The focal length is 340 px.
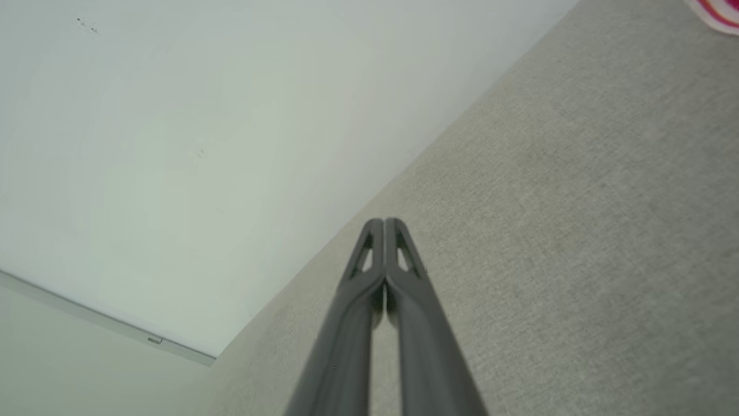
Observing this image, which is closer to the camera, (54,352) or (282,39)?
(282,39)

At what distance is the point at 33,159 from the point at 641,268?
96.7 cm

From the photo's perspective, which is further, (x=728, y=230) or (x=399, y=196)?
(x=399, y=196)

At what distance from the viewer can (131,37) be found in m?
0.55

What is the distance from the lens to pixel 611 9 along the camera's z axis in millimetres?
291

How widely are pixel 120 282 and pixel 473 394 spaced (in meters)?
1.04

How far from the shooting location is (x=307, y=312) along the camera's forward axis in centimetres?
41.3

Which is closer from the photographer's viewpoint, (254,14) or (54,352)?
(254,14)

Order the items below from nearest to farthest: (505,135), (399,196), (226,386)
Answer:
1. (505,135)
2. (399,196)
3. (226,386)

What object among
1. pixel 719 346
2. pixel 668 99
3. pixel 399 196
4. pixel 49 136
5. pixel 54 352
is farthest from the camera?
pixel 54 352

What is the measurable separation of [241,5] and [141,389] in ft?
3.34

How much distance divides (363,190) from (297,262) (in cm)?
25.4

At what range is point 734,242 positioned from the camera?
12.9 cm

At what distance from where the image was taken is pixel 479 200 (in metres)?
0.27

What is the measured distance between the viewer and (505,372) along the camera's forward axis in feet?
0.57

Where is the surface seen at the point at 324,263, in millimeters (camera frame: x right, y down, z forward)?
(-63, 78, 476)

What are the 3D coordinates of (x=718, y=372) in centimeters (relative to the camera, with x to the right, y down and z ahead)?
(13.0, 6.1, 11.3)

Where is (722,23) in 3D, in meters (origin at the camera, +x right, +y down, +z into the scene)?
(0.209, -0.110, 0.179)

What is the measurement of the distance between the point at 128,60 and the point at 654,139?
72.0cm

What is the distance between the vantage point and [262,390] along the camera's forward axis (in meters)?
0.39

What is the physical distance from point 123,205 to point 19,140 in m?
0.21

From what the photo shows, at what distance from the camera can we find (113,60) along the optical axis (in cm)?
56.8

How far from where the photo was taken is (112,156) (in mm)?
661
